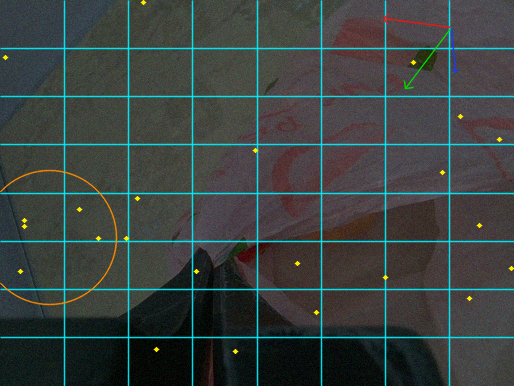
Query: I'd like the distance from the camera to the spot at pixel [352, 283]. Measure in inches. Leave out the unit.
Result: 13.1
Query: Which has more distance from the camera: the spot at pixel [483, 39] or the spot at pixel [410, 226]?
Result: spot at pixel [410, 226]
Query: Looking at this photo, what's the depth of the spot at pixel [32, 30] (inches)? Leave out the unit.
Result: 20.4
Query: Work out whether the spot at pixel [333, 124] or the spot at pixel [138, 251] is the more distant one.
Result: spot at pixel [138, 251]
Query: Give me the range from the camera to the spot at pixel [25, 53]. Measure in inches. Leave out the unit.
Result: 21.3
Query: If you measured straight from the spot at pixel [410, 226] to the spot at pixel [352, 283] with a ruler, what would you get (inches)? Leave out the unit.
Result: 2.9
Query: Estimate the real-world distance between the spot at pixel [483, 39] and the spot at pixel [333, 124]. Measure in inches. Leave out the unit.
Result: 4.3
